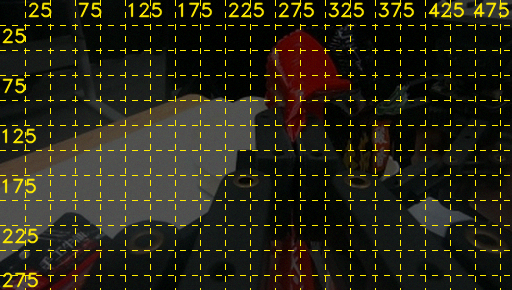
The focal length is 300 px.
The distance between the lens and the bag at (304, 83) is twelve centimetres.
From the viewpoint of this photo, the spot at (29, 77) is one hundred eighty-seven centimetres away.
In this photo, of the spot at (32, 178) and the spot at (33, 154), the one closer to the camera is the spot at (32, 178).
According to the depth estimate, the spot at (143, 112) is fifty-nine centimetres from the camera.
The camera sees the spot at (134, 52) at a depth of two hundred forty-five centimetres.
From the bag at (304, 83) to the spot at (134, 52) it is two hundred sixty-four centimetres.
